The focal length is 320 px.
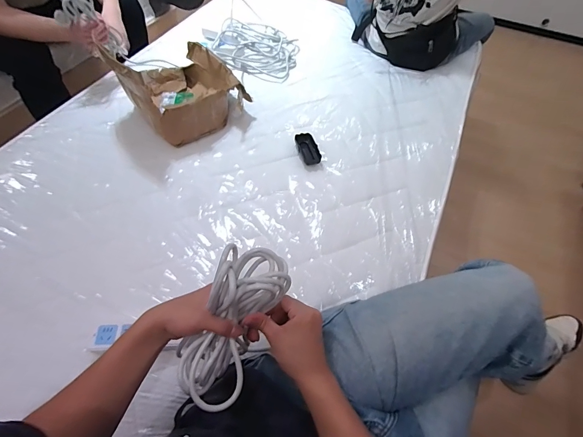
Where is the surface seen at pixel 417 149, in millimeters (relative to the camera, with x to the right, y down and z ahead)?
(371, -204, 949)

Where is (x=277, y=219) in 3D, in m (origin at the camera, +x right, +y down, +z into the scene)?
(-0.034, 0.004, 0.782)

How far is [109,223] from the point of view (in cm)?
76.8

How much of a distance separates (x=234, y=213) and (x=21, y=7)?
1.119m

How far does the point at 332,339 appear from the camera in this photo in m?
0.479

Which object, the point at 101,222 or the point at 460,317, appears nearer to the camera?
the point at 460,317

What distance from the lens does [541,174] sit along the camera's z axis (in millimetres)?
1713

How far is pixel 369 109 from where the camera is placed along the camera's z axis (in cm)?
105.6

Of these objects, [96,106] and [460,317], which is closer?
[460,317]

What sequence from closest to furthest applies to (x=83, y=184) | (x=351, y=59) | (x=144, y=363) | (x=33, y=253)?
(x=144, y=363) < (x=33, y=253) < (x=83, y=184) < (x=351, y=59)

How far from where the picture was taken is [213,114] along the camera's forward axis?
2.992 feet

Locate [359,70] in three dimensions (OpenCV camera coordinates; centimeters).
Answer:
(25.0, -54.6, 119.1)

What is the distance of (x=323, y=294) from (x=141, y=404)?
0.388 metres

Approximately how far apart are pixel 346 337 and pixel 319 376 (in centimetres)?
7.2

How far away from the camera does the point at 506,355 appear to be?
0.485 m

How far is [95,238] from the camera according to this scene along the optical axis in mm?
757

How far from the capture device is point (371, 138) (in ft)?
3.200

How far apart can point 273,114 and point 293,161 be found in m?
0.214

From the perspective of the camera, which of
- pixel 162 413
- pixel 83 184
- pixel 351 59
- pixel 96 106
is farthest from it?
pixel 351 59

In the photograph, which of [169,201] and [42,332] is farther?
[169,201]

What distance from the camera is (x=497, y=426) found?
1.016m

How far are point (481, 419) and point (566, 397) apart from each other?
341 mm

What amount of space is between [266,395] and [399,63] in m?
1.264
